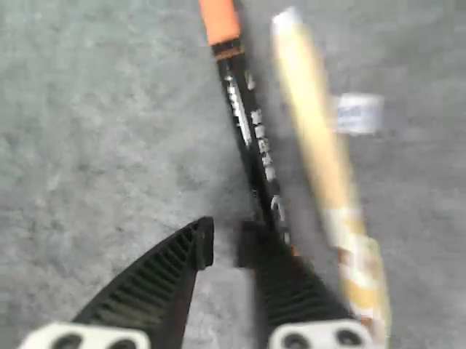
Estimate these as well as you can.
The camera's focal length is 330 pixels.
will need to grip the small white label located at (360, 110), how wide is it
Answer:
0.016 meters.
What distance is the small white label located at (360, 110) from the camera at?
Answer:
0.119 meters.
